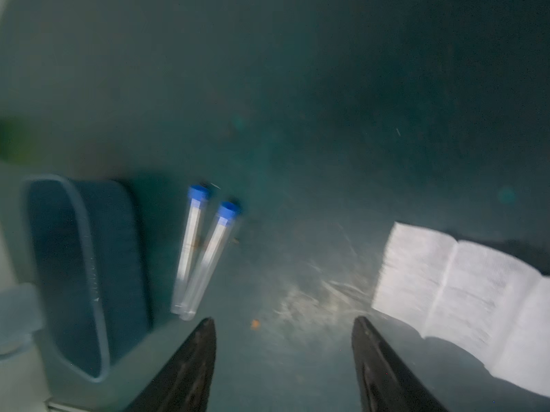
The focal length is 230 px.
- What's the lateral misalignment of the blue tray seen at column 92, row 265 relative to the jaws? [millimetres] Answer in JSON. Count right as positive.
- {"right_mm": -209}
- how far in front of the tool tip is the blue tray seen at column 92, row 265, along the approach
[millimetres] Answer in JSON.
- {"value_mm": 135}
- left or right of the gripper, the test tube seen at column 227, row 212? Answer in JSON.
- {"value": "left"}
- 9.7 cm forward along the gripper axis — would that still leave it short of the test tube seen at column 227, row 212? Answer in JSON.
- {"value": true}
